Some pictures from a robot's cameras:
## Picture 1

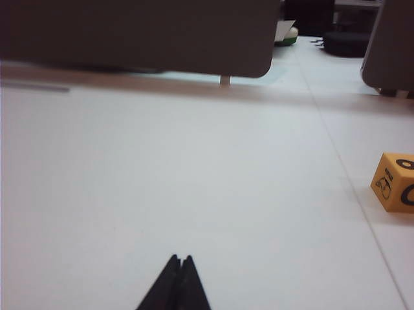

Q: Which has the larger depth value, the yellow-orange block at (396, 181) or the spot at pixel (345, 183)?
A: spot at pixel (345, 183)
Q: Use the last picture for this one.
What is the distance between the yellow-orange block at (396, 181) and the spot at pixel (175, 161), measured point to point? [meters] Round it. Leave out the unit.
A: 0.27
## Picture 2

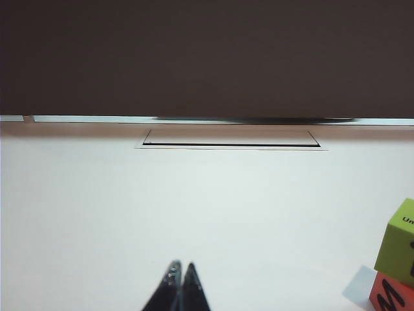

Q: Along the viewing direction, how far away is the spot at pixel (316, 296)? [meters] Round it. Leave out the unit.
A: 0.29
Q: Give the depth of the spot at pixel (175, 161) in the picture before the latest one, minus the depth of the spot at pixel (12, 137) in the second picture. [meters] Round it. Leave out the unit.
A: -0.25
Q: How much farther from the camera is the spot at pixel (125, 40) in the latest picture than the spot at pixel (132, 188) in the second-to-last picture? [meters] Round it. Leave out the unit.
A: 0.29
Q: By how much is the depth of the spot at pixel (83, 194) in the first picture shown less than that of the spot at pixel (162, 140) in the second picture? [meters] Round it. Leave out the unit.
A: 0.30
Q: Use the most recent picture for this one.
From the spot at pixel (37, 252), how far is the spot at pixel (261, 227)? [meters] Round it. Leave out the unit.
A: 0.27
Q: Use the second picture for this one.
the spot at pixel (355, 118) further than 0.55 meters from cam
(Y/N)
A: Y
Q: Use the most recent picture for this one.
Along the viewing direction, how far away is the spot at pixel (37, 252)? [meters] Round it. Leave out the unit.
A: 0.34
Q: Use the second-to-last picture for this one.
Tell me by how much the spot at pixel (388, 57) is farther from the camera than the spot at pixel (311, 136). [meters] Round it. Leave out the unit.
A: 0.13
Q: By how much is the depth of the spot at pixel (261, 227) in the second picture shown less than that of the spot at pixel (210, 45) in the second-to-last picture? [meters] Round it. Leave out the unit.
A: 0.28
